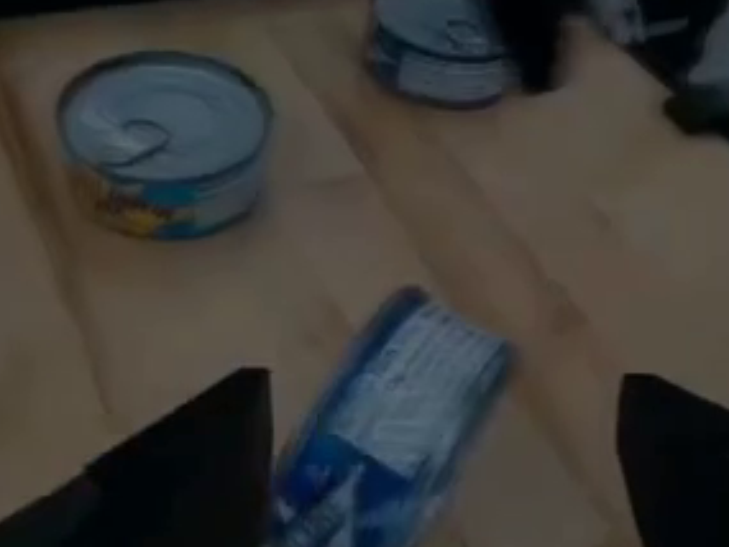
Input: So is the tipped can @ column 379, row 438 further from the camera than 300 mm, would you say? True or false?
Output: False.
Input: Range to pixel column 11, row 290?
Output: 306 mm.
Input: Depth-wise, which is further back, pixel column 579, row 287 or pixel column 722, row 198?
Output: Pixel column 722, row 198.
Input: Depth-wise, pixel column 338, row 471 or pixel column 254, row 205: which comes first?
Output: Pixel column 338, row 471.
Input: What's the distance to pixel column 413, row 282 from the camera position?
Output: 333 mm.
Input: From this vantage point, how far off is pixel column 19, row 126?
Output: 368 mm.
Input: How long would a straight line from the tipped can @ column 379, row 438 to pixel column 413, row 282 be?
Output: 145 mm.
